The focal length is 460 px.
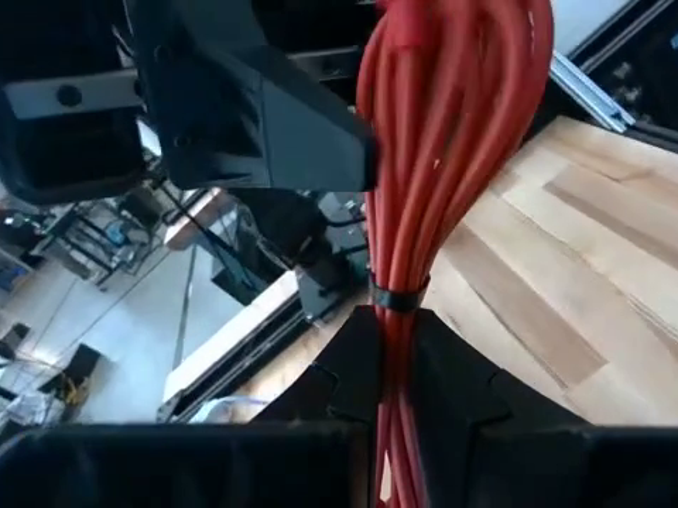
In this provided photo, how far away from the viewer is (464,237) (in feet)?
1.789

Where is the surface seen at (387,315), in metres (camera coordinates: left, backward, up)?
(-0.010, -0.096, -0.013)

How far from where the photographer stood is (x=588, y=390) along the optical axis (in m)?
0.334

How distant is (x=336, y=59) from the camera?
0.514ft

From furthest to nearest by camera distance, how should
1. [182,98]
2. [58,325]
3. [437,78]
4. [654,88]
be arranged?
1. [58,325]
2. [654,88]
3. [182,98]
4. [437,78]

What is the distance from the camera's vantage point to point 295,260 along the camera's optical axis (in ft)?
1.997

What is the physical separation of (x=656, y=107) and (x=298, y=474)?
0.709 meters

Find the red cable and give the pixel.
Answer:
(445, 154)

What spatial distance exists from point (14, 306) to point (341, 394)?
5.991 meters

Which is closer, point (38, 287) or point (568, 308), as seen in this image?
point (568, 308)

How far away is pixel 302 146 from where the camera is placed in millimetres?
104

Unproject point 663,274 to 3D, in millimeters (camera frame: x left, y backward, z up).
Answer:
(-257, -349, -16)

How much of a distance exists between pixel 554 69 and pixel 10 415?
417.5cm

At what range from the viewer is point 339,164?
0.097m

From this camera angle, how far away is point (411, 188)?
0.091 metres

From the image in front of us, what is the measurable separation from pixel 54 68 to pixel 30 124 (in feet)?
0.059

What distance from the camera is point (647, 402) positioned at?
0.301 m

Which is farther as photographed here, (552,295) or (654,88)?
(654,88)
